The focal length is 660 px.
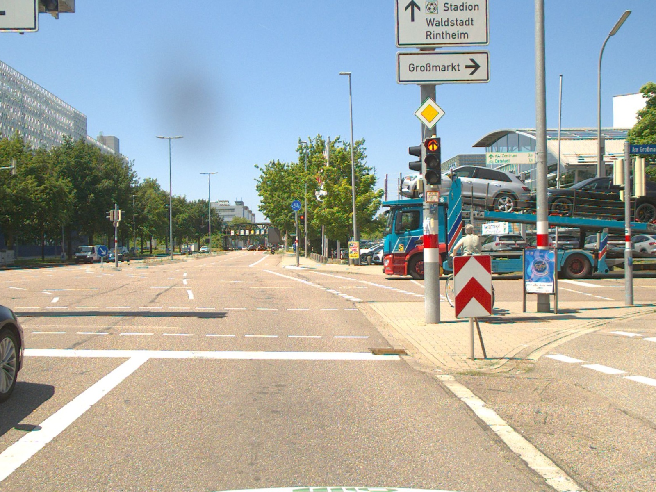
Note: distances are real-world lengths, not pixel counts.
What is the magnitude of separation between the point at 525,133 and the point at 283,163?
25.9m

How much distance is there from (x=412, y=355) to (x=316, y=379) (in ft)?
6.47

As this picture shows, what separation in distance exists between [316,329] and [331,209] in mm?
31193

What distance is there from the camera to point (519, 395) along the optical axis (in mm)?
6671

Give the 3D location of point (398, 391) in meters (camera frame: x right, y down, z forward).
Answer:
(0.71, 1.40, 6.72)

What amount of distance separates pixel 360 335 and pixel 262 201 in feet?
203

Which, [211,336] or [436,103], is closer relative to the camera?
[211,336]

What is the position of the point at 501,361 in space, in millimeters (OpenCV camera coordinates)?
(2183, 1387, 8426)

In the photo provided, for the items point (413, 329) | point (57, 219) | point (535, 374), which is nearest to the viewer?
point (535, 374)

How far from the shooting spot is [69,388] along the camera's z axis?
22.2 feet

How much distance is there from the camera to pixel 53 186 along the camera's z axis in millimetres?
71378

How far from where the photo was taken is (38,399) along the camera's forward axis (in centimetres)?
623

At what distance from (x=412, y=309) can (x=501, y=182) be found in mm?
11639

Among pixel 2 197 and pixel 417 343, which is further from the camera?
pixel 2 197

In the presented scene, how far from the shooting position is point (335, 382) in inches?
284

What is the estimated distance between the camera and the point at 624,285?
809 inches

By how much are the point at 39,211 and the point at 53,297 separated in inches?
2530

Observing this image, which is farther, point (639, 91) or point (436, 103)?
point (639, 91)

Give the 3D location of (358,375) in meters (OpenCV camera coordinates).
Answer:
(0.35, 1.42, 7.67)

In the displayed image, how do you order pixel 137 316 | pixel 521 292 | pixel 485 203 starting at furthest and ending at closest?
1. pixel 485 203
2. pixel 521 292
3. pixel 137 316

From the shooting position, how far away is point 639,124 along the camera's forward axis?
27439 millimetres

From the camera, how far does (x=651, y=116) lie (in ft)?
87.1

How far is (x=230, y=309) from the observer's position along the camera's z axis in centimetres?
1450
